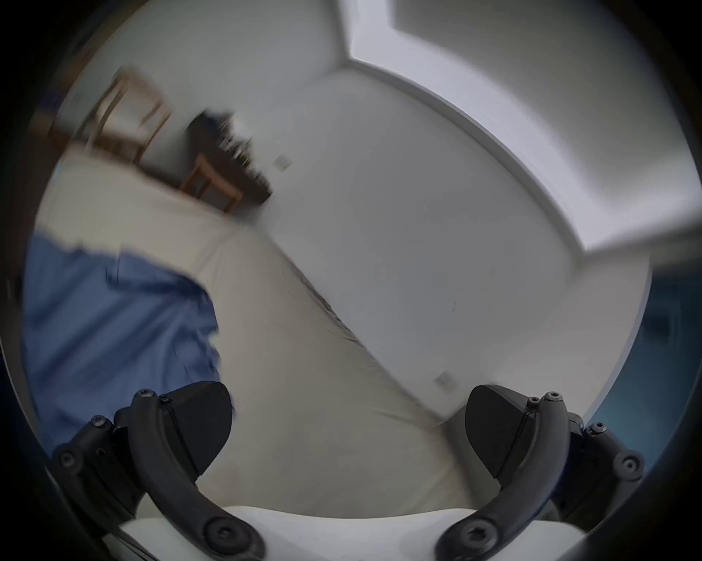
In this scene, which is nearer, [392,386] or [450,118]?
[392,386]

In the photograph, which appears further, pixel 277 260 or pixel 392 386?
pixel 277 260

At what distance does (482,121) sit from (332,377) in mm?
2060

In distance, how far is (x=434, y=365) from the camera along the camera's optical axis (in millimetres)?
1307

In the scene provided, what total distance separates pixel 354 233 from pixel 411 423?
1213mm

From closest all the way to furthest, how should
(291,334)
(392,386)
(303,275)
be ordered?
(291,334)
(392,386)
(303,275)

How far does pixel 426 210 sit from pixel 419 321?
2.535ft

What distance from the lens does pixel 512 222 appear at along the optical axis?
4.022ft

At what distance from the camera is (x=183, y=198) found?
0.730m

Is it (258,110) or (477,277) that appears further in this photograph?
(258,110)

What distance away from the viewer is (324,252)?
1.470 m

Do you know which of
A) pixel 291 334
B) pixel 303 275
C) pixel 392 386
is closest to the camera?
pixel 291 334

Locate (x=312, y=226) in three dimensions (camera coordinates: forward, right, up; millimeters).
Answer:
(1493, -289, 409)

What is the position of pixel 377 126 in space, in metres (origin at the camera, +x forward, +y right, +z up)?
(1.427, 0.223, 1.304)

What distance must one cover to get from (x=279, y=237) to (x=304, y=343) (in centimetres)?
104.0

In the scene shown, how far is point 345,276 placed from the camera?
4.717ft

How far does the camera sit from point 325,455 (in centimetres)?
37.7

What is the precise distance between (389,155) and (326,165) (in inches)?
19.91

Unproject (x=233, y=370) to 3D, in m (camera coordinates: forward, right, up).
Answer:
(0.401, -0.269, -0.205)

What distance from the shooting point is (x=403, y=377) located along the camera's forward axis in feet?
4.397

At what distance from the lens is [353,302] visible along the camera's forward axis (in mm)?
1423

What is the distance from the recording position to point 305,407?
48.2cm

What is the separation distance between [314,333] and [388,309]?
632 millimetres
